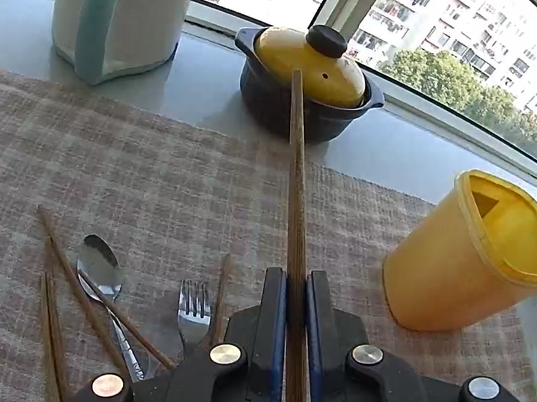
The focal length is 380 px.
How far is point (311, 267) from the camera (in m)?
0.35
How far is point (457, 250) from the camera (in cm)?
28.4
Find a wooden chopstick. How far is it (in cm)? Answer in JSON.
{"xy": [296, 178], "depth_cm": 14.7}
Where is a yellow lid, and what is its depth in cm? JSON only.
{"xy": [334, 79], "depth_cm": 41.1}
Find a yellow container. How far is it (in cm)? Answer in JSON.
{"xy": [476, 256], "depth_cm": 26.4}
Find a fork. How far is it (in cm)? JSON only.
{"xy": [194, 294], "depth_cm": 28.1}
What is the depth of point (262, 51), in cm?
40.9
